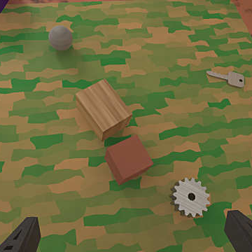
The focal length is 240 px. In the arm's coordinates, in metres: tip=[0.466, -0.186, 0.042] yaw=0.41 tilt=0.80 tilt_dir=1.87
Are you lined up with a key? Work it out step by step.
Key: pixel (229, 77)
Where the gripper would land if it went straight down: (115, 226)
Gap right in the picture ≈ 0.139 m
Gap up in the picture ≈ 0.156 m
Picture right, in the arm's axes = (cos(yaw), sin(yaw)) = (cos(0.41), sin(0.41)) = (0.917, 0.399)
Picture up, in the arm's axes = (-sin(yaw), cos(yaw)) = (-0.399, 0.917)
Move = gap right × picture right + gap up × picture up = 0.139 × (0.917, 0.399) + 0.156 × (-0.399, 0.917) = (0.065, 0.199) m
New position = tip + move = (0.466, -0.186) + (0.065, 0.199) = (0.531, 0.013) m
Length of the move = √(0.065² + 0.199²) = 0.209 m
Lined up (within 0.02 m)? 0.209 ≥ 0.02, so no
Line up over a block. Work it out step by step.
Block: pixel (127, 159)
Where the gripper would land if it went straight down: (115, 226)
Gap right in the picture ≈ 0.008 m
Gap up in the picture ≈ 0.050 m
Picture right, in the arm's axes = (cos(yaw), sin(yaw)) = (cos(0.41), sin(0.41)) = (0.917, 0.399)
Picture up, in the arm's axes = (-sin(yaw), cos(yaw)) = (-0.399, 0.917)
Move = gap right × picture right + gap up × picture up = 0.008 × (0.917, 0.399) + 0.050 × (-0.399, 0.917) = (-0.013, 0.049) m
New position = tip + move = (0.466, -0.186) + (-0.013, 0.049) = (0.453, -0.137) m
Length of the move = √((-0.013)² + 0.049²) = 0.051 m
Already lined up (within 0.02 m)? 0.051 ≥ 0.02, so no
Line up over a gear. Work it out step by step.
Gear: pixel (194, 195)
Where the gripper would land if it went straight down: (115, 226)
Gap right in the picture ≈ 0.069 m
Gap up in the picture ≈ 0.022 m
Picture right, in the arm's axes = (cos(yaw), sin(yaw)) = (cos(0.41), sin(0.41)) = (0.917, 0.399)
Picture up, in the arm's axes = (-sin(yaw), cos(yaw)) = (-0.399, 0.917)
Move = gap right × picture right + gap up × picture up = 0.069 × (0.917, 0.399) + 0.022 × (-0.399, 0.917) = (0.054, 0.048) m
New position = tip + move = (0.466, -0.186) + (0.054, 0.048) = (0.520, -0.138) m
Length of the move = √(0.054² + 0.048²) = 0.072 m
Already lined up (within 0.02 m)? 0.072 ≥ 0.02, so no
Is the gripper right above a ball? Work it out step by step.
Ball: pixel (60, 38)
Where the gripper would land if it went straight down: (115, 226)
Gap right in the picture ≈ -0.055 m
Gap up in the picture ≈ 0.182 m
Picture right, in the arm's axes = (cos(yaw), sin(yaw)) = (cos(0.41), sin(0.41)) = (0.917, 0.399)
Picture up, in the arm's axes = (-sin(yaw), cos(yaw)) = (-0.399, 0.917)
Move = gap right × picture right + gap up × picture up = -0.055 × (0.917, 0.399) + 0.182 × (-0.399, 0.917) = (-0.123, 0.145) m
New position = tip + move = (0.466, -0.186) + (-0.123, 0.145) = (0.343, -0.041) m
Length of the move = √((-0.123)² + 0.145²) = 0.190 m
Lined up (within 0.02 m)? 0.190 ≥ 0.02, so no
